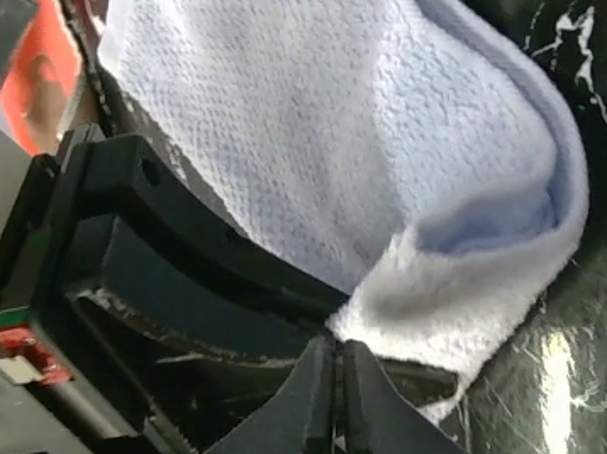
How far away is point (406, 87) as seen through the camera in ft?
0.578

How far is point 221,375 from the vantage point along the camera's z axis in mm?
177

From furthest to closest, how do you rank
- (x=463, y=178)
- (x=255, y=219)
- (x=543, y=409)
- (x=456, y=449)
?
(x=255, y=219) → (x=543, y=409) → (x=463, y=178) → (x=456, y=449)

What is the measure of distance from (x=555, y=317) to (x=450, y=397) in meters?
0.043

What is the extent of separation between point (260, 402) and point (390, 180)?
0.103m

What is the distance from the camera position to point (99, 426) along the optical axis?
0.162 metres

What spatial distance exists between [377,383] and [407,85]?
0.091 m

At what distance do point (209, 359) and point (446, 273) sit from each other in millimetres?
64

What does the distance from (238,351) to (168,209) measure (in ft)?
0.129

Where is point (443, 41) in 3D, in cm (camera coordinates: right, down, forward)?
(3.5, -4.6, 16.4)

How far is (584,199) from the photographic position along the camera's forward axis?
150 mm

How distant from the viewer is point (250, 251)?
0.618 ft

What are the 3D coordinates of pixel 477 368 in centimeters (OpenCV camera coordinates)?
(5.2, 4.2, 19.3)

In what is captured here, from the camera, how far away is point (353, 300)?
175mm

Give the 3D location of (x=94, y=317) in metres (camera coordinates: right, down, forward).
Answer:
(-0.045, 0.020, 0.146)

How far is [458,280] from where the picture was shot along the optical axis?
163 mm

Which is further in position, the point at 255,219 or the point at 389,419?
the point at 255,219

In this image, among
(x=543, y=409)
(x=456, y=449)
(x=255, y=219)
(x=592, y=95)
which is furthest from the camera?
(x=255, y=219)

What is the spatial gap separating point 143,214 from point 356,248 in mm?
80

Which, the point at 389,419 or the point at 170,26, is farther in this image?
the point at 170,26

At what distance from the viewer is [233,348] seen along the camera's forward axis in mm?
163

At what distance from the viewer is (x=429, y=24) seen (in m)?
0.166

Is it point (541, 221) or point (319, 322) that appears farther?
point (319, 322)
